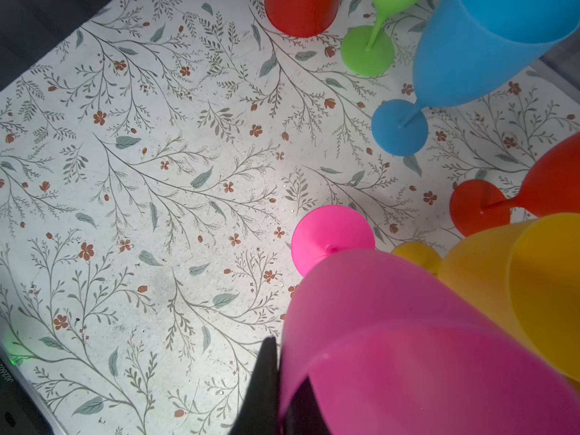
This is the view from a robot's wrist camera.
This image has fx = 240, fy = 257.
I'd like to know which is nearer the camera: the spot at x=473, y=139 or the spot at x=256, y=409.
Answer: spot at x=256, y=409
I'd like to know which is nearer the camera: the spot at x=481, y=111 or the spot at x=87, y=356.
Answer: spot at x=87, y=356
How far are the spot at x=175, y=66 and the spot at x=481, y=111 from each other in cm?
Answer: 41.9
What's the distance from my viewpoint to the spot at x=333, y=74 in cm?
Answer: 33.4
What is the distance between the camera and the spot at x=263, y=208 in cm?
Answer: 30.3
